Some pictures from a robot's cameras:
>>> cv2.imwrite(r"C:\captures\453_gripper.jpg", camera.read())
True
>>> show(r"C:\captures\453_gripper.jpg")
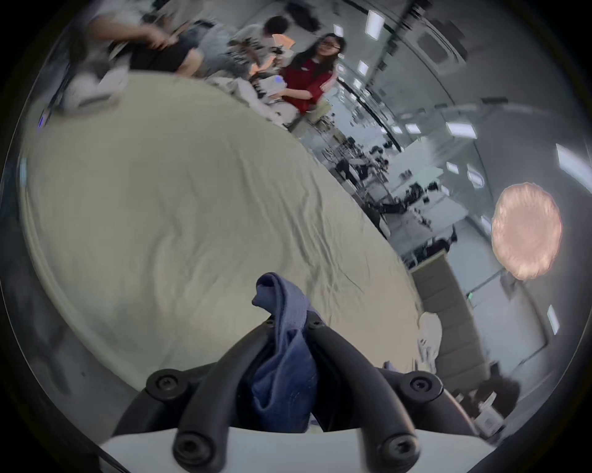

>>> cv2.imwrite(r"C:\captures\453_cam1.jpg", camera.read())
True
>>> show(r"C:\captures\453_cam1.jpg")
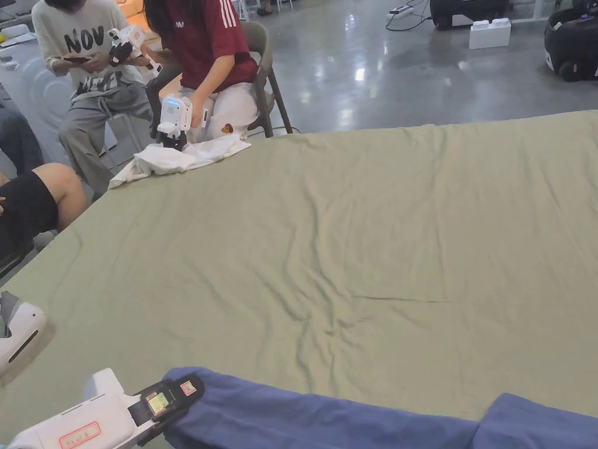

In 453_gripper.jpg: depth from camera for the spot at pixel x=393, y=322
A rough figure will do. 517 mm
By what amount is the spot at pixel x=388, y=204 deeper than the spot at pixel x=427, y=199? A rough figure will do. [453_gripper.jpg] 508 mm
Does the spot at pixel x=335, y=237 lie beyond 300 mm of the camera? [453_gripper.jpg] Yes
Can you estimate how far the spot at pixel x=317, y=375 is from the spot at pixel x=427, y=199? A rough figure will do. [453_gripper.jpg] 3068 mm
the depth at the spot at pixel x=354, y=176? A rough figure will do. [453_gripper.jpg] 3795 mm
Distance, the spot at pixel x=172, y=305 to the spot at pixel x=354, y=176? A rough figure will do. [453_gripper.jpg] 4209 mm
